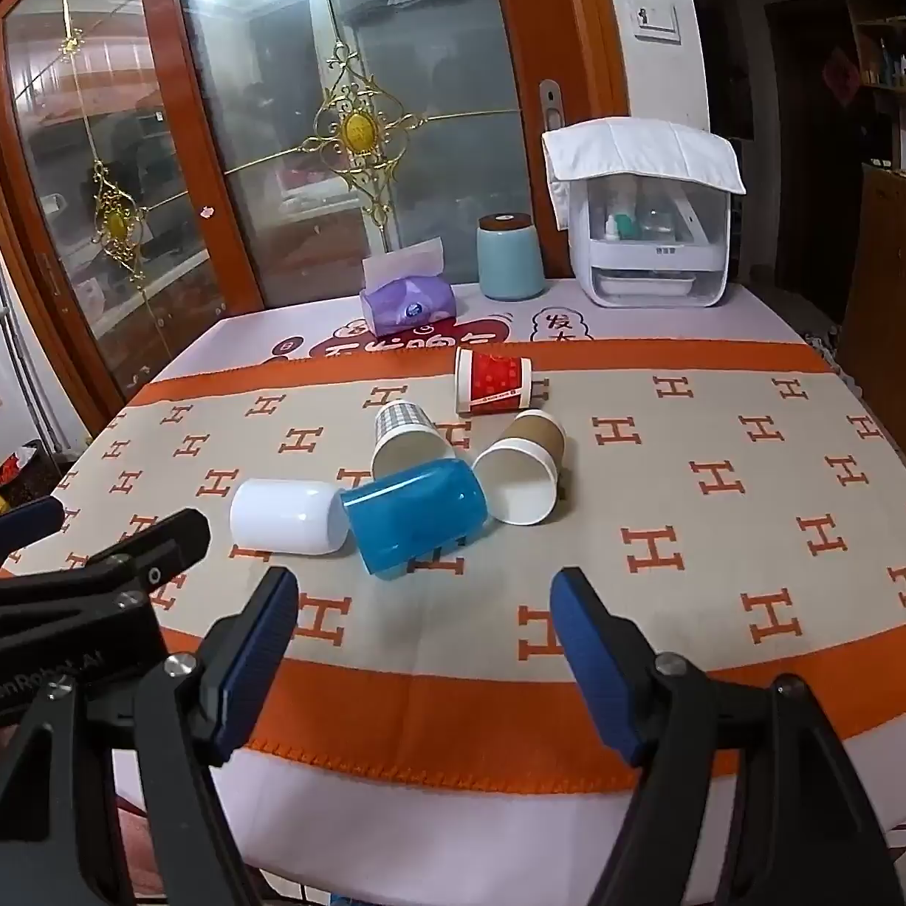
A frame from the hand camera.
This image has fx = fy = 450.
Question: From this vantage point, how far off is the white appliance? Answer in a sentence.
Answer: It's about 0.533 metres away.

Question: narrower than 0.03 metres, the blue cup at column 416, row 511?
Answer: No.

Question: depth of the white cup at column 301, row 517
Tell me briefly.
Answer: About 0.346 metres.

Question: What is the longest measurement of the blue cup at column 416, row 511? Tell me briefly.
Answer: 0.102 metres, roughly.

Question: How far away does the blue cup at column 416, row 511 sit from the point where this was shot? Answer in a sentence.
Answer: I'd say 0.334 metres.

